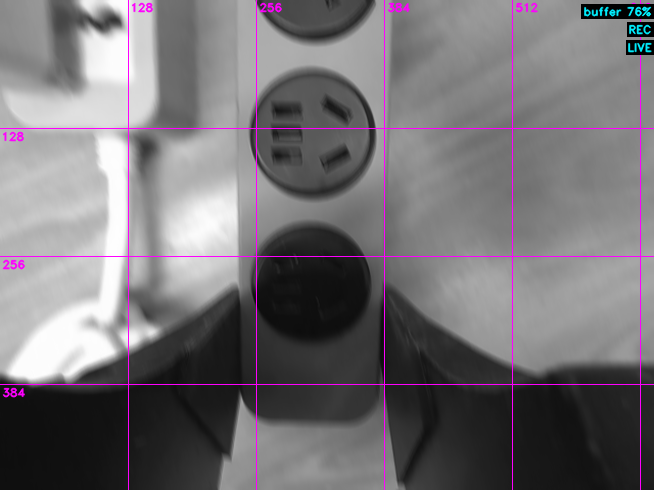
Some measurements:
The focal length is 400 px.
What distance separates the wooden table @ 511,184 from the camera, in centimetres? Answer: Close to 14.4 cm.
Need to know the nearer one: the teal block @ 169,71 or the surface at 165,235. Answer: The teal block @ 169,71 sits closer.
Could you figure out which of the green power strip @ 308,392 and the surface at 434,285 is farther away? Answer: The surface at 434,285.
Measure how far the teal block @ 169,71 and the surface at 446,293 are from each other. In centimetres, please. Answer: That's roughly 12.2 cm.
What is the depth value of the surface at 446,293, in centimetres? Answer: Somewhere near 15.1 cm.
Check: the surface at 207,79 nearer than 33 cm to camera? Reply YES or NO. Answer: YES.
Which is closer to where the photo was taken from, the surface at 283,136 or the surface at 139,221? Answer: That's the surface at 283,136.
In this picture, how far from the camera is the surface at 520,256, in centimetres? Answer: Close to 14.7 cm.
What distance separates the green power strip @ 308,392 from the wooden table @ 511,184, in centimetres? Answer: Straight line: 10.2 cm.
